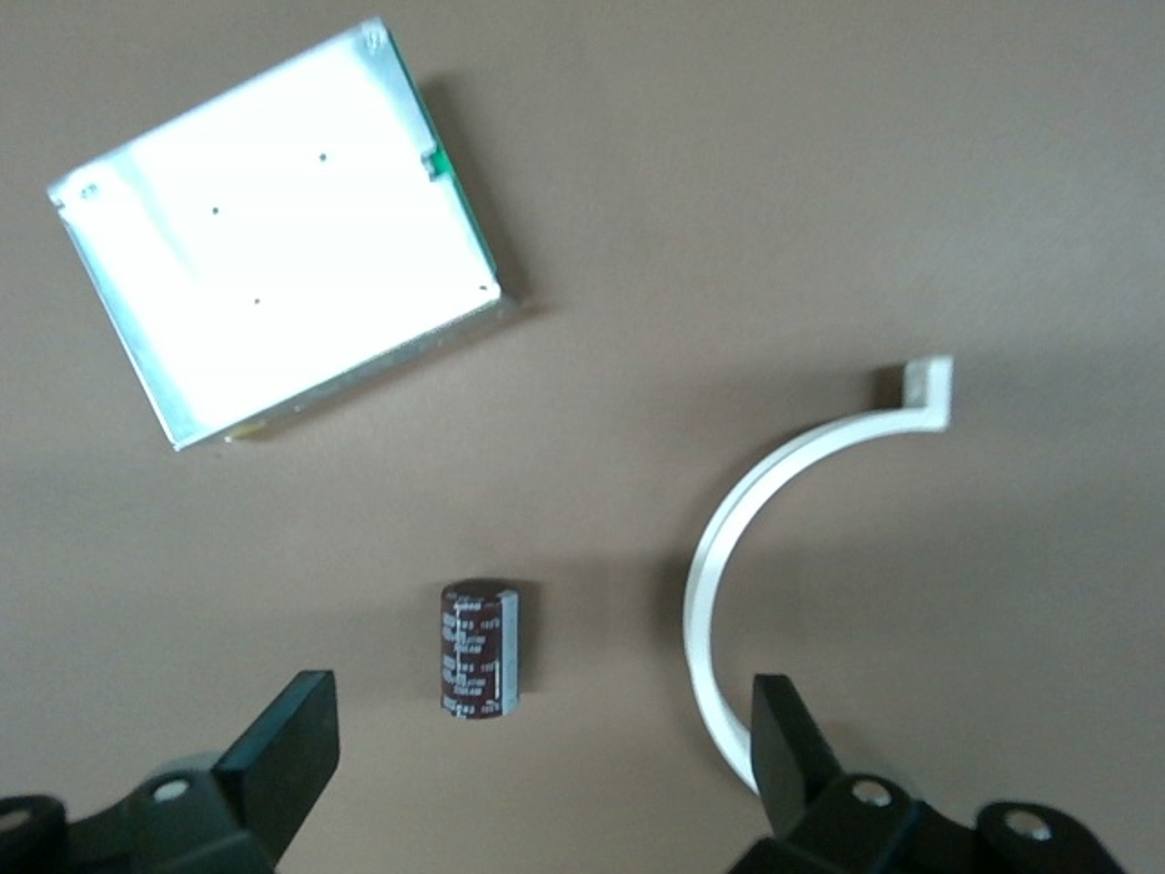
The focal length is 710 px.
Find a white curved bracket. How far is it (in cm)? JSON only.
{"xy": [730, 523], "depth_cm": 25.2}
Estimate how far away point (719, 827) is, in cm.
29.1
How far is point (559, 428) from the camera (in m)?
0.277
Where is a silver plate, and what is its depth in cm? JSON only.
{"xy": [275, 226], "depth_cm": 23.7}
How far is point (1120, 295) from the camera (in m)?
0.261
